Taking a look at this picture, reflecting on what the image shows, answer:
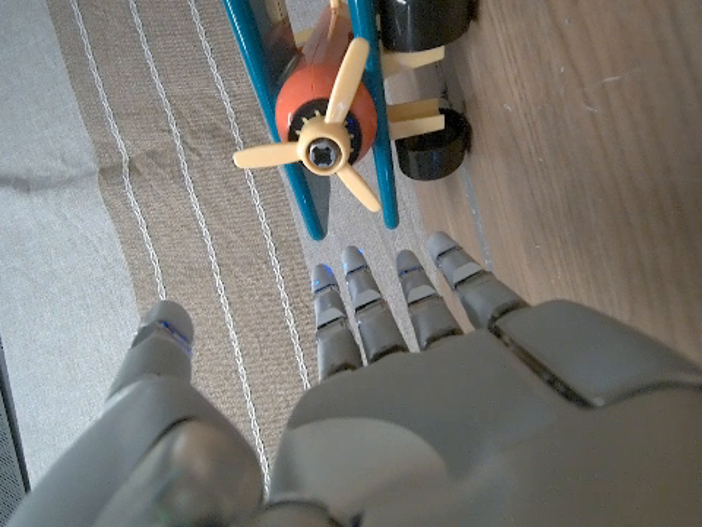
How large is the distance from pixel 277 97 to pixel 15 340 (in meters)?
0.718

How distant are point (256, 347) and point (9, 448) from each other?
1.258 m

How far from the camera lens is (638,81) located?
0.117m

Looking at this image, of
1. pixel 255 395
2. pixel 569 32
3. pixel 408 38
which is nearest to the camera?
pixel 569 32

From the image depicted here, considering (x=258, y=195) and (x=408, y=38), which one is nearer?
(x=408, y=38)

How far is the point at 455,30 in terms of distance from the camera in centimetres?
20.9

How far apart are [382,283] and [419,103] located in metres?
0.329

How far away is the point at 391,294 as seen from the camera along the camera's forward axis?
0.566m

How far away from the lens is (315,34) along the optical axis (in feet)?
0.979

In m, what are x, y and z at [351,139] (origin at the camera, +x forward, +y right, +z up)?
(0.233, 0.000, 0.080)

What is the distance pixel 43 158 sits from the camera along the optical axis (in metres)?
0.612

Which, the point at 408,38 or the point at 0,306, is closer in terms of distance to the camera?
the point at 408,38

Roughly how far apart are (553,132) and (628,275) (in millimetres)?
74

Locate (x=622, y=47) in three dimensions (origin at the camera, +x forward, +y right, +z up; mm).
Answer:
(120, 97, 71)

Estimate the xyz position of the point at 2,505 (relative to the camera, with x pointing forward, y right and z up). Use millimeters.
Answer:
(1051, -1162, -742)

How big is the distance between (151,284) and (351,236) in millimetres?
372

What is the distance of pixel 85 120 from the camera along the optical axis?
1.997 feet

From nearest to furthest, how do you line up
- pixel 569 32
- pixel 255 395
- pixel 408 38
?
pixel 569 32, pixel 408 38, pixel 255 395

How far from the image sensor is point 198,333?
574 mm

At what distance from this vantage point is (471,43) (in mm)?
233

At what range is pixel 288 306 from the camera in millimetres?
569

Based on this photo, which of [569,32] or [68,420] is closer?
[569,32]

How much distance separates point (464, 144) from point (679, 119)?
0.177 meters
